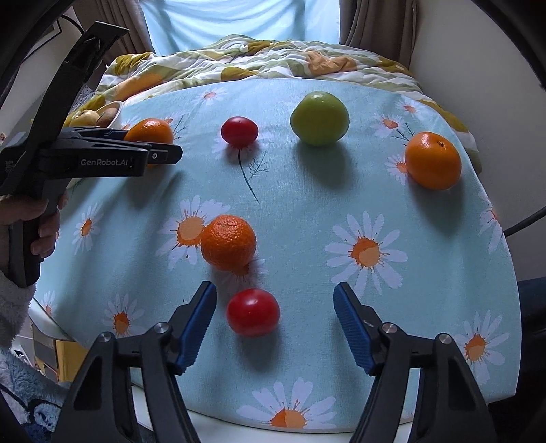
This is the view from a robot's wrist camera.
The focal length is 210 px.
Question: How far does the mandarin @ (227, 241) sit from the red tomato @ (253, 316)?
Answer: 4.5 cm

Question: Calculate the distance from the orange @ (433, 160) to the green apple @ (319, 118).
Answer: 10.2 cm

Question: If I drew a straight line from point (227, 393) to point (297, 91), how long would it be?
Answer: 32.6 cm

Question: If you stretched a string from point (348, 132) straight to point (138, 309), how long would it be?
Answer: 25.8 cm

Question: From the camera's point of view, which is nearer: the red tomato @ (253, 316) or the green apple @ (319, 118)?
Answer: the red tomato

